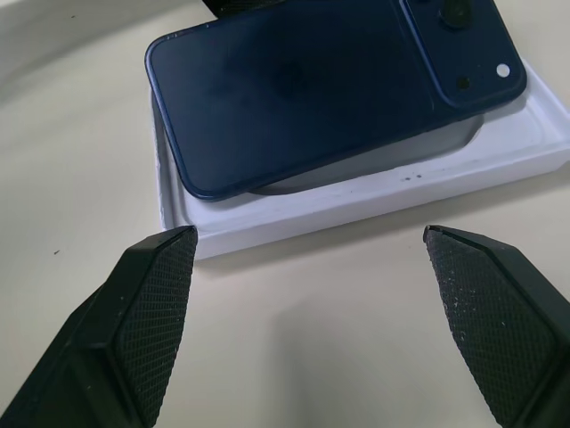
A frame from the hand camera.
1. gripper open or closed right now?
It's open, with the two fingers well apart.
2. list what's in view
dark blue phone, white box, pale tabletop, black gripper fingers
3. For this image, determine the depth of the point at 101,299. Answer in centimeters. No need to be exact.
6 cm.
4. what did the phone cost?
Can't tell its price from a photo.
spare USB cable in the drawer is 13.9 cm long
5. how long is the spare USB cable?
13.9 cm
